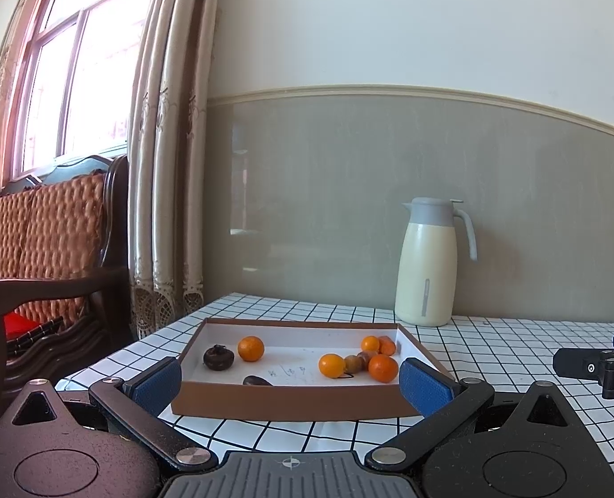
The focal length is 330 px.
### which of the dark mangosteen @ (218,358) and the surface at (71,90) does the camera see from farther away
The surface at (71,90)

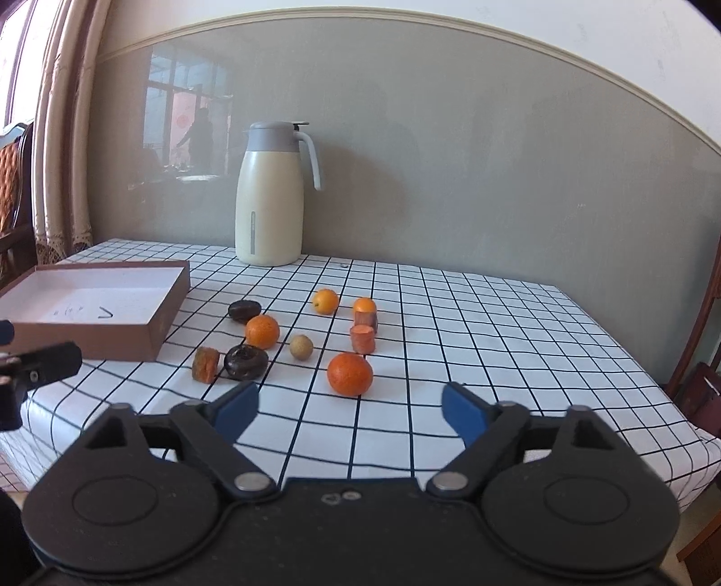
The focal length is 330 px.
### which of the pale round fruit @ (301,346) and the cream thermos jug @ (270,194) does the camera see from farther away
The cream thermos jug

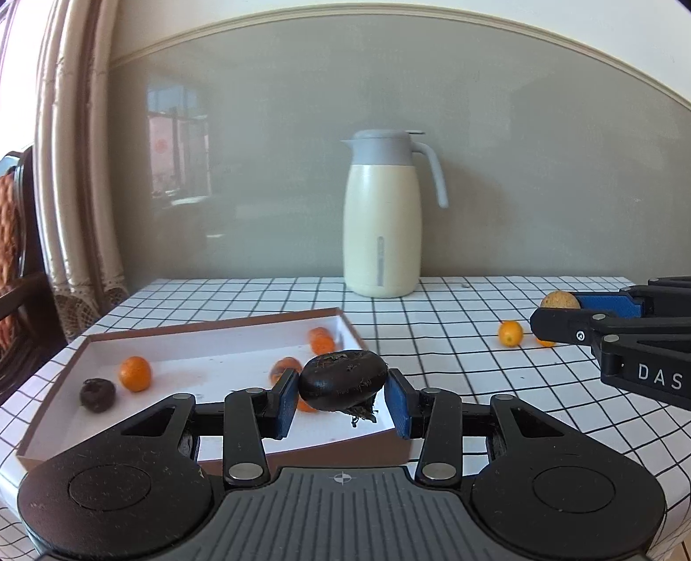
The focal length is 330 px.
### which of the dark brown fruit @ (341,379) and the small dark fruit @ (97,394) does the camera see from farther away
The small dark fruit

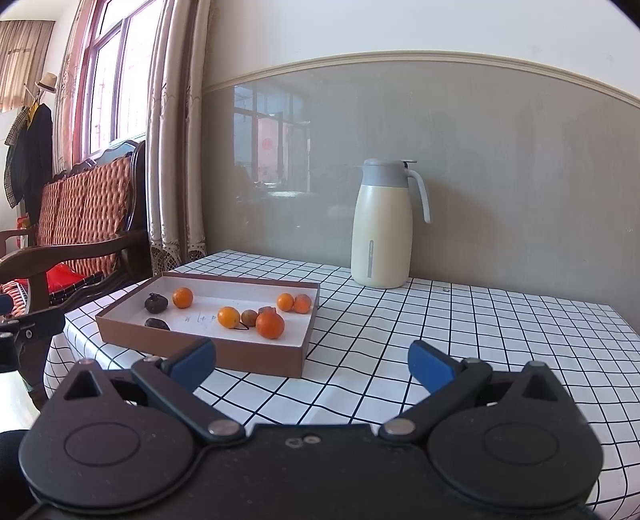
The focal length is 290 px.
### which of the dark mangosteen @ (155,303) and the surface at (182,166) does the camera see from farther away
The surface at (182,166)

